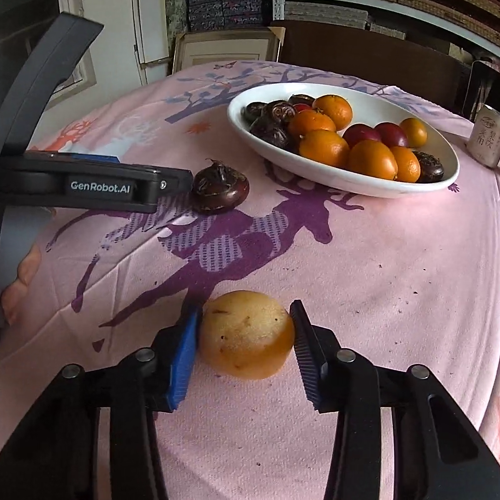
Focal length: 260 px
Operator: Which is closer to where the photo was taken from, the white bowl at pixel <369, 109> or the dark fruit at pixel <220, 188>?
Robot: dark fruit
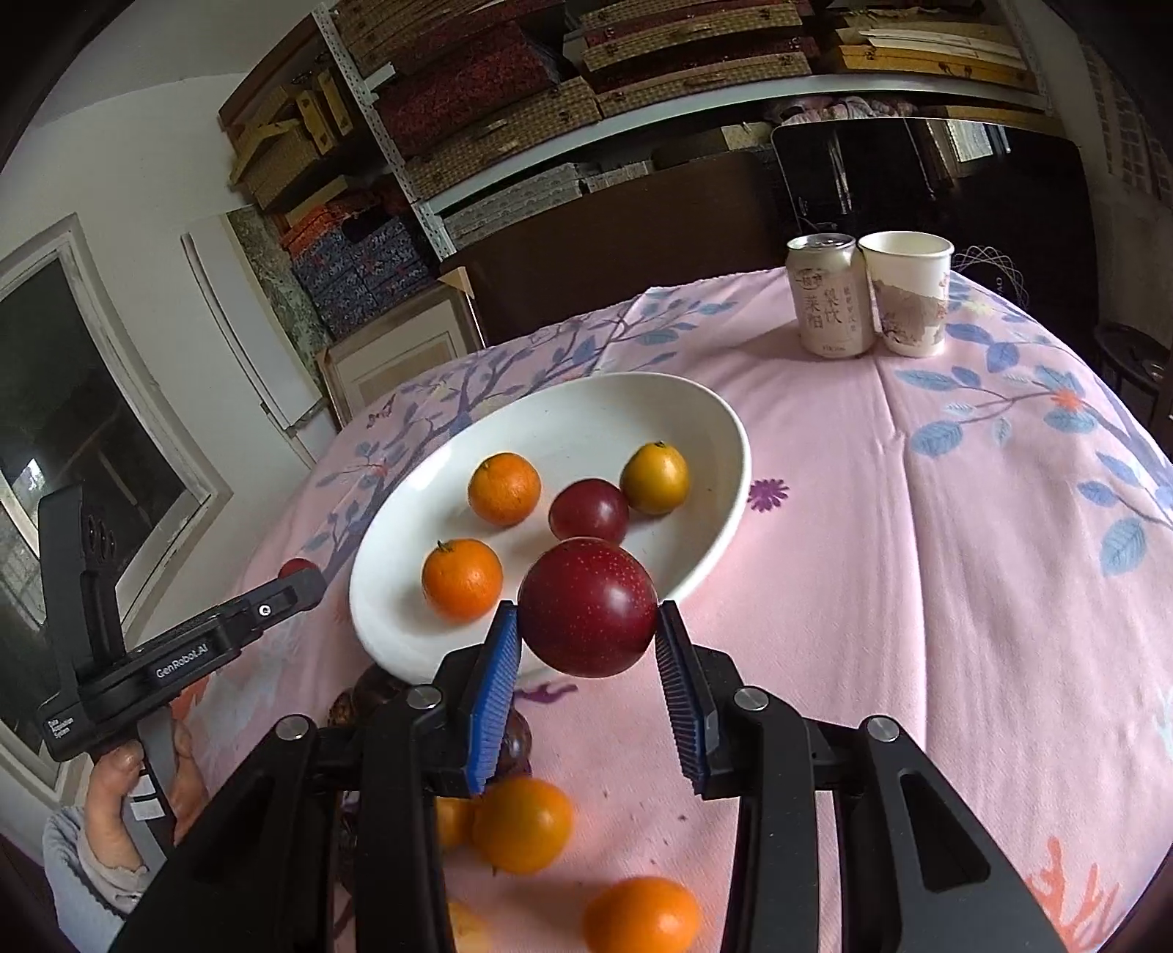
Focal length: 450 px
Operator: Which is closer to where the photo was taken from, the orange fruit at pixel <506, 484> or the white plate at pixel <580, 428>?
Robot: orange fruit
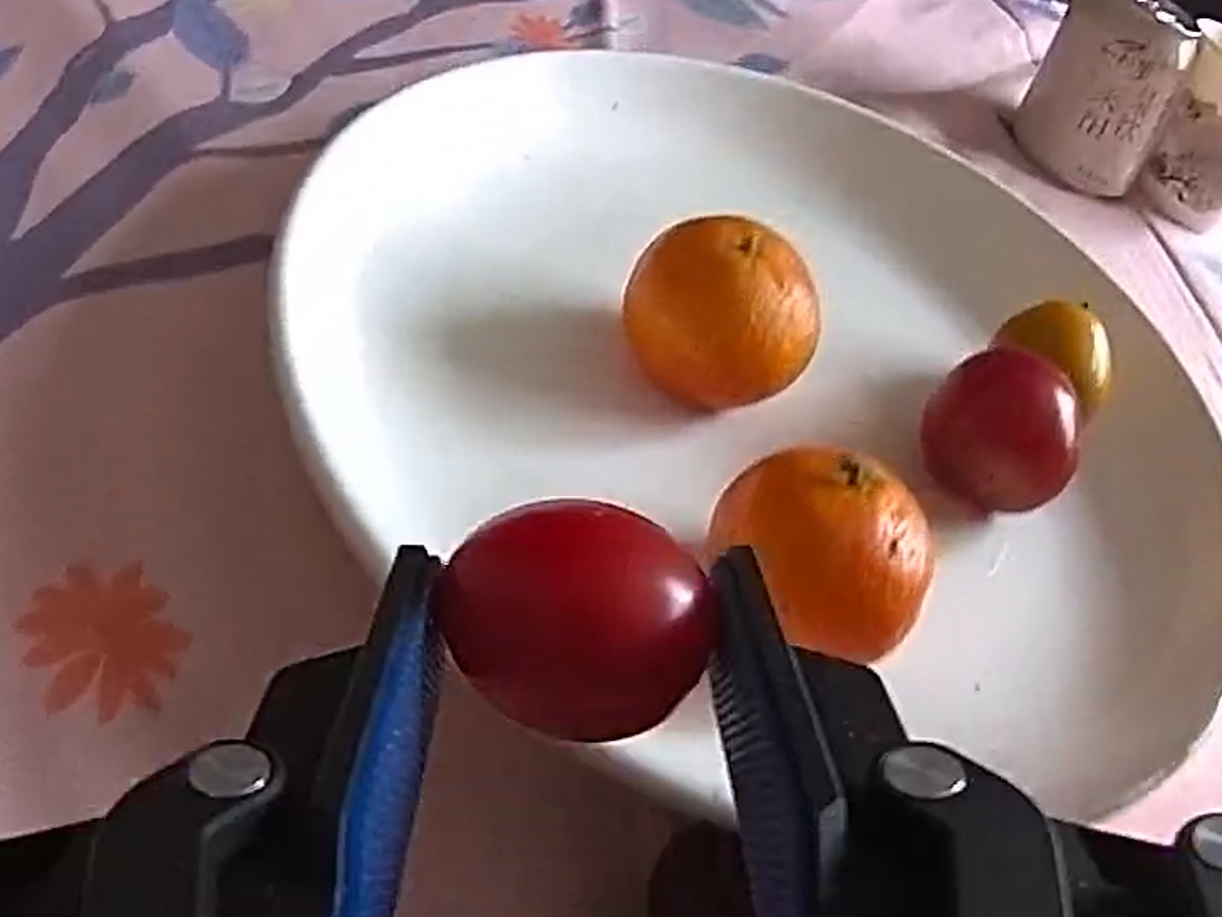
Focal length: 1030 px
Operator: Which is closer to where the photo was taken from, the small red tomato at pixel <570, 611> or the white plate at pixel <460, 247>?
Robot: small red tomato
